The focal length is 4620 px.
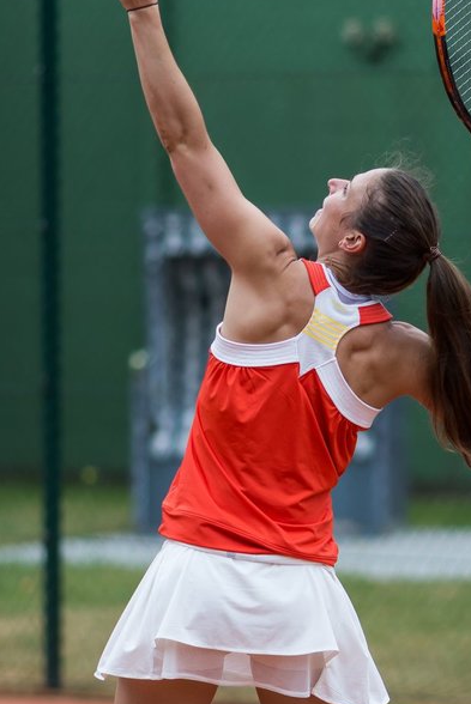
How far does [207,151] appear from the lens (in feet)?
27.7

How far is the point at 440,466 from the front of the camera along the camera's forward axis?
3012 cm

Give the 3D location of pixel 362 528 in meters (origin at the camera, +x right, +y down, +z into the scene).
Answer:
(0.75, 1.04, 27.13)

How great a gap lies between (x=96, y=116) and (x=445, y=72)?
2346 centimetres

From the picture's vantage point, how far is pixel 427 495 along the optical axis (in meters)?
30.1

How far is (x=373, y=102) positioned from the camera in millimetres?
30265

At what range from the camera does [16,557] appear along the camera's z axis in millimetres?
26157

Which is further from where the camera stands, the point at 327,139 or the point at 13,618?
the point at 327,139

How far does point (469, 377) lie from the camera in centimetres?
871

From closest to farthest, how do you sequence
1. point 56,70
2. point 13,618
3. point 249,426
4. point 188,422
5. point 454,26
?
1. point 249,426
2. point 454,26
3. point 56,70
4. point 13,618
5. point 188,422

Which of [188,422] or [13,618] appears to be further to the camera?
[188,422]

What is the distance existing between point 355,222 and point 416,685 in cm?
988

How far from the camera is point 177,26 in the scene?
30.7 meters

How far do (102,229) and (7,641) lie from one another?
12564 mm

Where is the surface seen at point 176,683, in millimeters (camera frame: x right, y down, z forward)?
(-110, 619, 8624)

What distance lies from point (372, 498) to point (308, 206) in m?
4.22

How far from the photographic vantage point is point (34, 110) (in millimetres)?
33284

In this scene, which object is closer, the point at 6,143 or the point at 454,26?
the point at 454,26

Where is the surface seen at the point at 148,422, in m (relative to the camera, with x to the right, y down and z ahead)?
(-0.52, 0.41, 27.24)

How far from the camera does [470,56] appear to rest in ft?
38.8

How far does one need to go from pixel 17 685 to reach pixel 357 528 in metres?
8.76

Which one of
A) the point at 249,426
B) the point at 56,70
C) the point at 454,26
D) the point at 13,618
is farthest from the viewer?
the point at 13,618

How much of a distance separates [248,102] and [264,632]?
873 inches
